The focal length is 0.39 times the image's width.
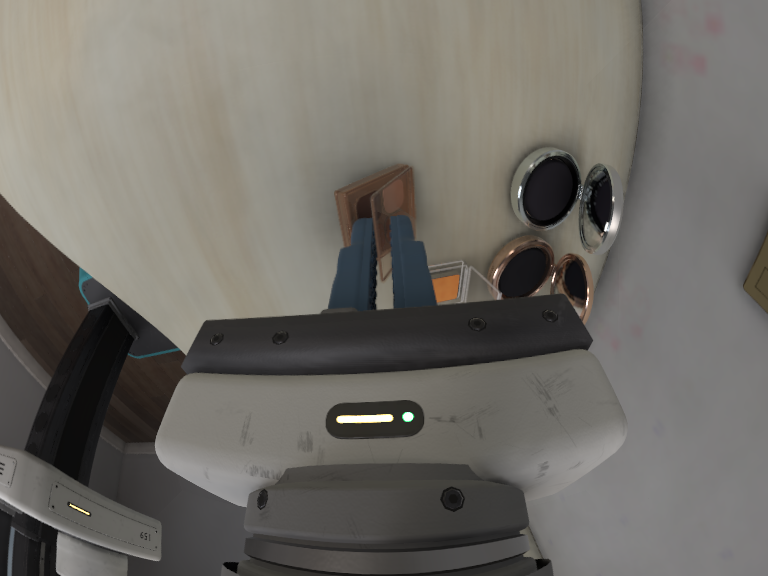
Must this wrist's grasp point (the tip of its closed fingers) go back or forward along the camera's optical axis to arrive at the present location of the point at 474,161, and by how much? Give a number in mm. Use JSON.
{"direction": "forward", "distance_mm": 28}

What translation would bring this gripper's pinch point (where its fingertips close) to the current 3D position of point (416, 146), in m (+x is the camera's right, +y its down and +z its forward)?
(0.021, -0.060, 0.014)

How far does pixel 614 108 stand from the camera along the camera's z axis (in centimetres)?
17.7

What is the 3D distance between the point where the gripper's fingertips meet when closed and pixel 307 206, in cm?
5.8

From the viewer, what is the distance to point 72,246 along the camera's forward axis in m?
0.140

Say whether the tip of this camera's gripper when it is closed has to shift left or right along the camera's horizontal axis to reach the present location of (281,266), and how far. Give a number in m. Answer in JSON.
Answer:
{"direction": "left", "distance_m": 0.073}

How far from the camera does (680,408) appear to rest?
19.0cm

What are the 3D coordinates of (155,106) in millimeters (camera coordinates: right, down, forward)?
(-134, -106, 116)

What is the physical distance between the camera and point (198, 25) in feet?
0.315

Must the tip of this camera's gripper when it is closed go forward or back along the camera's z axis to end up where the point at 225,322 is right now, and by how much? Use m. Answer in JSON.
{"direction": "back", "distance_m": 0.080}

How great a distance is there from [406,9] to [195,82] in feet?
0.417

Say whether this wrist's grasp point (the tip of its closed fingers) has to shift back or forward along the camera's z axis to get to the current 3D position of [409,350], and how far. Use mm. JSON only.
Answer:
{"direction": "back", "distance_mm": 94}

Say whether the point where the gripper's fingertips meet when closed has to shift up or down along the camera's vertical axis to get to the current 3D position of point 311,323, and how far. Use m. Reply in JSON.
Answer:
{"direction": "down", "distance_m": 0.040}

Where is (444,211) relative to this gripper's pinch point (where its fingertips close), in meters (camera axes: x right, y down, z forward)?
(0.044, -0.025, 0.047)

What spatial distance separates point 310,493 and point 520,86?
0.770 feet

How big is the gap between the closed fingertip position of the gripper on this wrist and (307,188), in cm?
5.9

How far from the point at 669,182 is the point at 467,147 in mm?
212

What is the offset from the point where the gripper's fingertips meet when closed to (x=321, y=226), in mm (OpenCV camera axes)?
(-41, -11, 33)

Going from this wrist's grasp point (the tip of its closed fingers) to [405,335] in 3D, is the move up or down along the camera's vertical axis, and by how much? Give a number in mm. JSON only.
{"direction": "down", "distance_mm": 42}

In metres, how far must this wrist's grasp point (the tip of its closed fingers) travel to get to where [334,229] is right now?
0.050
